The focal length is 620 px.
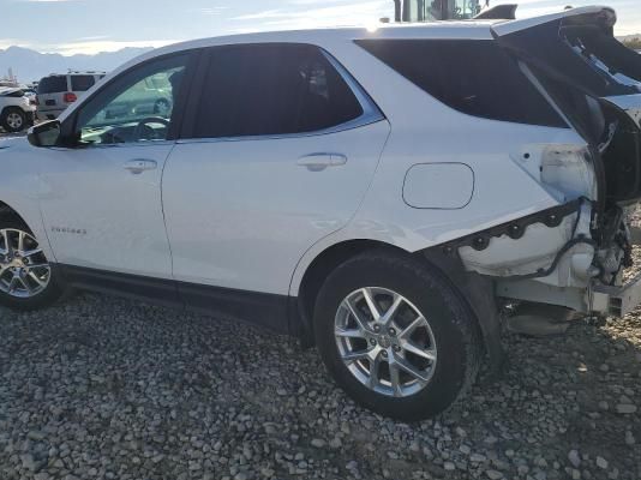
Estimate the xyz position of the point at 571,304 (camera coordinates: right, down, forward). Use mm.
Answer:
(1103, 282, 2691)

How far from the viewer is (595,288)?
262cm

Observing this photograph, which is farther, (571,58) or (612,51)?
(612,51)

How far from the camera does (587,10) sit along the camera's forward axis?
3.05 m

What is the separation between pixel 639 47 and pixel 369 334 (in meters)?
36.5

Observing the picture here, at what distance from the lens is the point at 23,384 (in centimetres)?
351

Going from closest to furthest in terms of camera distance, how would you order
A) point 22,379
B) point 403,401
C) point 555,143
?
point 555,143, point 403,401, point 22,379

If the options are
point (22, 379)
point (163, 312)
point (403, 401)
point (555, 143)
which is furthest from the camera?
point (163, 312)

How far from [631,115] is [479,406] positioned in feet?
5.15

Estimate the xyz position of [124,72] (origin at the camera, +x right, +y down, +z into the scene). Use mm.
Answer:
(-1179, -1007, 3733)

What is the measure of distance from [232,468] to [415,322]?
1.05 metres

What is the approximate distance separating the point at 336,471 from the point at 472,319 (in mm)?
896

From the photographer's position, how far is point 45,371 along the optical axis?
3640 mm

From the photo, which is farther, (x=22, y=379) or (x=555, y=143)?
(x=22, y=379)

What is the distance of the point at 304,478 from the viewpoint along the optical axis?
269 cm

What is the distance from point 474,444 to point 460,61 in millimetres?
1754

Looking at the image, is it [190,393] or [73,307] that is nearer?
[190,393]

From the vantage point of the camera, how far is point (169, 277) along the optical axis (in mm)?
3612

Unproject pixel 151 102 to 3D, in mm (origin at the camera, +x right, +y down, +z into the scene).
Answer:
(-1003, -818, 3695)

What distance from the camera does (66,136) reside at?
390cm

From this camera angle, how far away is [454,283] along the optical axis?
2734 mm

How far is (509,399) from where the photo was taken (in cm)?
319

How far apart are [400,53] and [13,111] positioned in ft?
62.7
